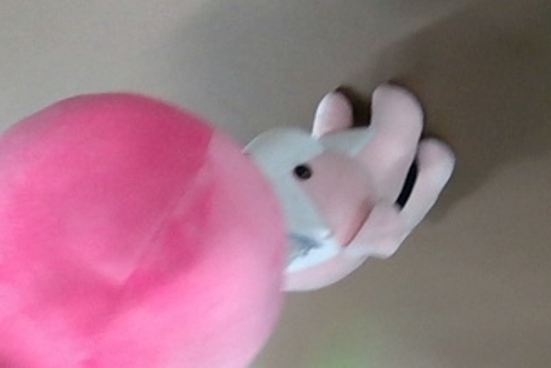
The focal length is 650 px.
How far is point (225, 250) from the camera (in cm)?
30.6
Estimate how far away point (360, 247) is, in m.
0.404
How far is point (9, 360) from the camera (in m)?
0.295
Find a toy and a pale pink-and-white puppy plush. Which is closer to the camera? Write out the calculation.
Toy: pixel (102, 295), depth ~ 29.0 cm
Pale pink-and-white puppy plush: pixel (352, 188), depth ~ 41.6 cm
Depths: 29.0 < 41.6
Closer: toy
